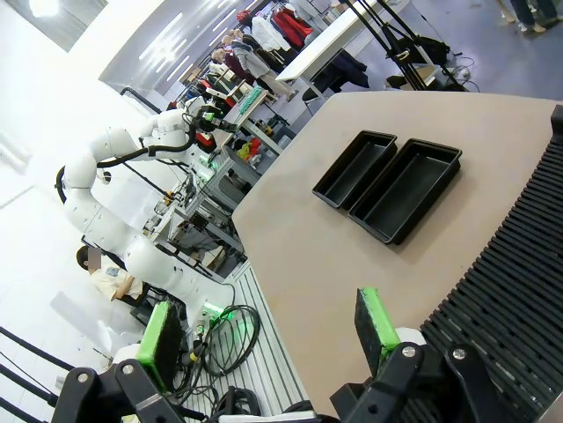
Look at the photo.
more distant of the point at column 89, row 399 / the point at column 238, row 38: the point at column 238, row 38
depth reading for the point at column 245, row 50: 452 cm
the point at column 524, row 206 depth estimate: 31 cm
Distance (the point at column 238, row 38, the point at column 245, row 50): 58 cm
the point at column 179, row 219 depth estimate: 303 cm
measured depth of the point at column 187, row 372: 97 cm
